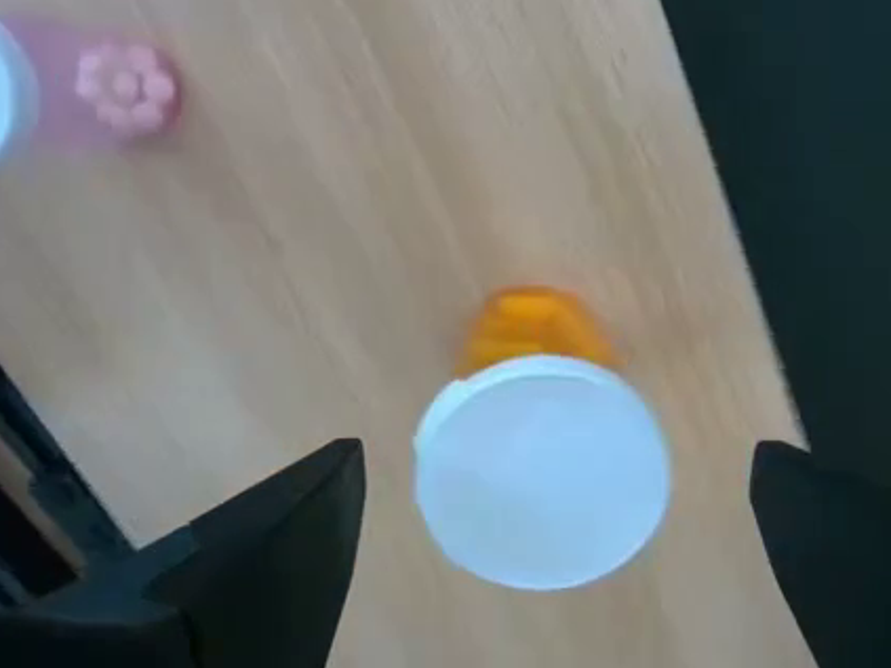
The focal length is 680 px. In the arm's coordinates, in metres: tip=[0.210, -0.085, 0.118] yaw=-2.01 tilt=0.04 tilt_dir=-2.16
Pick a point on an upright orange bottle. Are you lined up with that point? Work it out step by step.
Upright orange bottle: pixel (542, 454)
Spot straight below the gripper: (562, 468)
Gap right in the image ≈ -0.004 m
Gap up in the image ≈ 0.003 m
Image right, in the arm's axes = (cos(yaw), sin(yaw)) = (cos(-2.01), sin(-2.01)) = (-0.425, -0.905)
Image up, in the arm's axes = (-sin(yaw), cos(yaw)) = (0.905, -0.425)
Move = gap right · image right + gap up · image up = -0.004 · (-0.425, -0.905) + 0.003 · (0.905, -0.425) = (0.004, 0.002) m
Goal = tip + move = (0.210, -0.085) + (0.004, 0.002) = (0.214, -0.083) m
Distance to move = √(0.004² + 0.002²) = 0.004 m
Lined up (within 0.02 m)? 0.004 < 0.02, so yes
